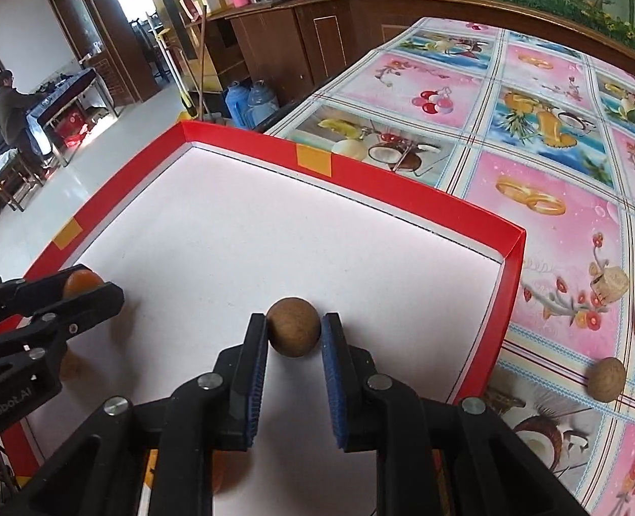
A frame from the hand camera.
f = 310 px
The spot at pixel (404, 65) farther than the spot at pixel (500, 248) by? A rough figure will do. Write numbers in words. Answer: sixteen centimetres
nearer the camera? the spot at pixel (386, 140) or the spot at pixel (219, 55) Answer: the spot at pixel (386, 140)
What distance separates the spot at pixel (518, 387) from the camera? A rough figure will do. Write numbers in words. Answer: eleven centimetres
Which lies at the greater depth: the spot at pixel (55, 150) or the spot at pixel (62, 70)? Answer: the spot at pixel (62, 70)
